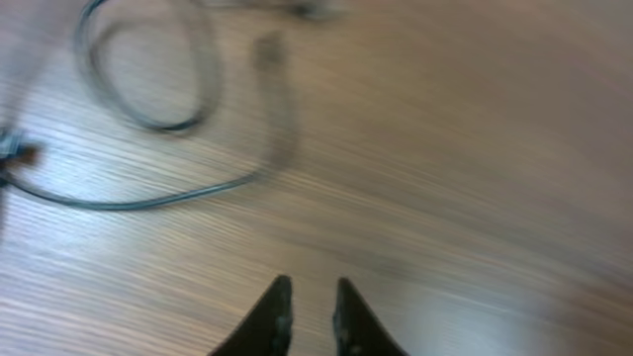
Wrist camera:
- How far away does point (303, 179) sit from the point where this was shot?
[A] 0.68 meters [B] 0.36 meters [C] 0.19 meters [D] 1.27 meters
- [C] 0.19 meters
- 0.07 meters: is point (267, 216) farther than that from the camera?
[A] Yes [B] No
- [A] Yes
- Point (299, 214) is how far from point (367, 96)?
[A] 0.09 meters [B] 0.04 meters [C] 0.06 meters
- [A] 0.09 meters
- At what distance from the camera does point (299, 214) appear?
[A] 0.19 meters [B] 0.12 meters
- [A] 0.19 meters
